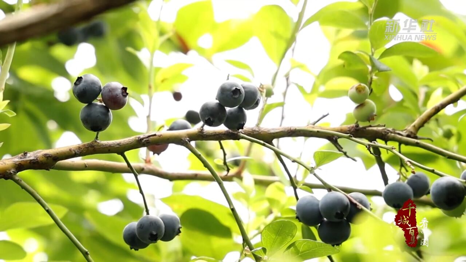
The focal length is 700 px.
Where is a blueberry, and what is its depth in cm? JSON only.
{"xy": [334, 231], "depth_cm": 30.8}
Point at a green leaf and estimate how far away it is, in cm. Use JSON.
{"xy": [409, 50], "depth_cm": 35.1}
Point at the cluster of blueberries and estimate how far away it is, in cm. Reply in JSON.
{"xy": [219, 110], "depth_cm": 30.5}
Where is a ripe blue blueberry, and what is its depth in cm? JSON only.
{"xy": [397, 194], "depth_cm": 31.8}
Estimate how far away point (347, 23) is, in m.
0.379
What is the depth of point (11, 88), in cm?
42.3
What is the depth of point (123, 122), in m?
0.447
